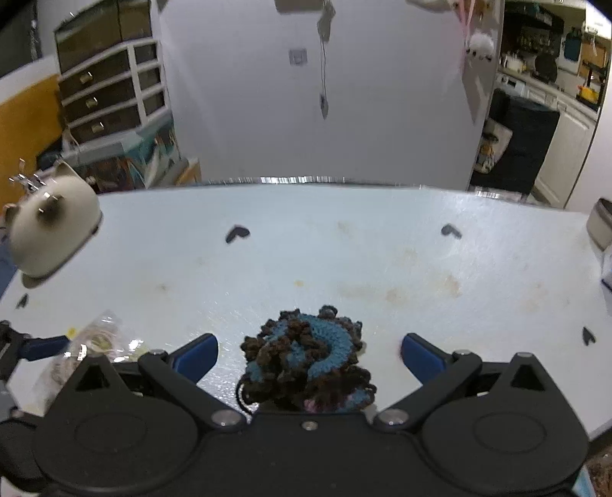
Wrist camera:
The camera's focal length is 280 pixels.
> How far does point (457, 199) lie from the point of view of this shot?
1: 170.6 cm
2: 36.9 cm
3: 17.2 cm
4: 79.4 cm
2: 36.9 cm
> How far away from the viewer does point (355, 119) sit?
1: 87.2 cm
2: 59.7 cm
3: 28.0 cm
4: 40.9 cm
1: 87.2 cm
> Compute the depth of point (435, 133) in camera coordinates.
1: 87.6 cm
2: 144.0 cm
1: 87.6 cm
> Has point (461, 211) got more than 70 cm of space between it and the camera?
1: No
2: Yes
1: No
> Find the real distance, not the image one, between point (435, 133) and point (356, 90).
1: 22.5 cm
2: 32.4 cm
2: 32.4 cm
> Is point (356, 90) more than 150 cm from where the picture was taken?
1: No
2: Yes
1: No
